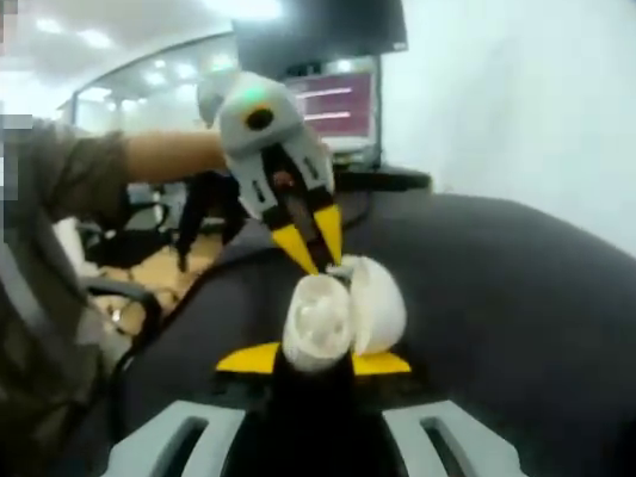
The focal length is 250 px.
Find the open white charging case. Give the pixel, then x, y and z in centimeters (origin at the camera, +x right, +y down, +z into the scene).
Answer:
(335, 315), at (0.7, 3.2, 10.0)

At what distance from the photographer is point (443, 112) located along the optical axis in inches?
39.77

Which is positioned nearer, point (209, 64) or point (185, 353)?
point (185, 353)

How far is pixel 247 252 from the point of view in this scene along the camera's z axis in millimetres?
259

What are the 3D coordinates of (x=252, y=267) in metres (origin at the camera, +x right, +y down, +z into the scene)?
(-0.060, 0.027, 0.225)

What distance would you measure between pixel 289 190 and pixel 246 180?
45 millimetres

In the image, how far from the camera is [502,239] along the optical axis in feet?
0.93

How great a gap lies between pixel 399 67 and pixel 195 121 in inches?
88.51

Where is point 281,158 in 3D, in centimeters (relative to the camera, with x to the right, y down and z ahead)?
(-3.6, -7.8, 23.6)

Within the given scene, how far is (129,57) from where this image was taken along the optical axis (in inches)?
77.30

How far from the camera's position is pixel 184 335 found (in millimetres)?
131

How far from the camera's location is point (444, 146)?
3.486 ft

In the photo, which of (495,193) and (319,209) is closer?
(319,209)

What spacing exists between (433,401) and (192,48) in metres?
3.42

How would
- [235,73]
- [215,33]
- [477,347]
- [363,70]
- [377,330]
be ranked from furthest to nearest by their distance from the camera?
[215,33] → [363,70] → [235,73] → [477,347] → [377,330]

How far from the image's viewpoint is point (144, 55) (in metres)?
2.01

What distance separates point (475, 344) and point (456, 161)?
3.540 feet

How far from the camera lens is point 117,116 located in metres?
2.29
